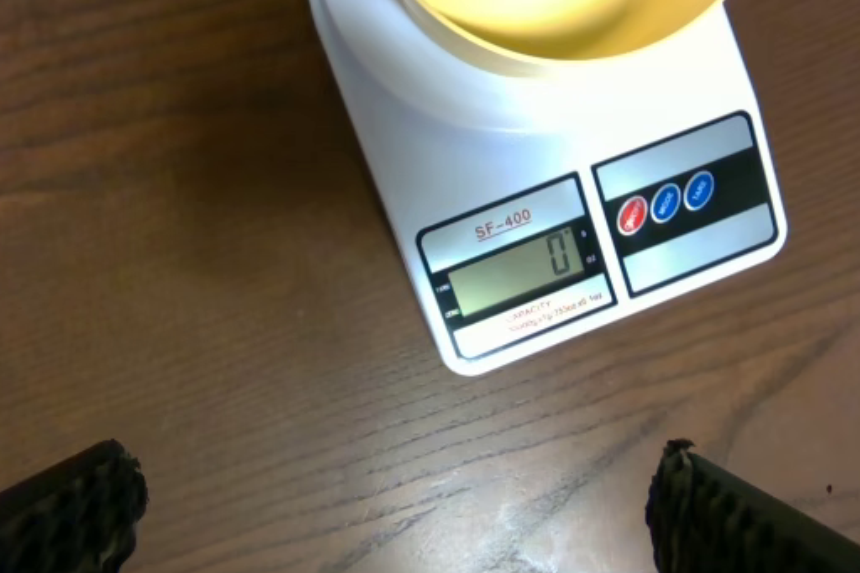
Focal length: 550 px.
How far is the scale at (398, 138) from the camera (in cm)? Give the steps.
Actual size ≈ 15.2 cm
Opposite edges: (377, 187), (742, 51)
Size in pixels = √((742 - 377)² + (187 - 51)²) = 390 px
Distance = focal length × actual size / size in pixels = 550 × 15.2 / 390 = 21.4 cm
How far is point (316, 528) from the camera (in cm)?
22.9
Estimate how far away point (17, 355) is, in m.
0.220
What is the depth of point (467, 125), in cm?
19.9
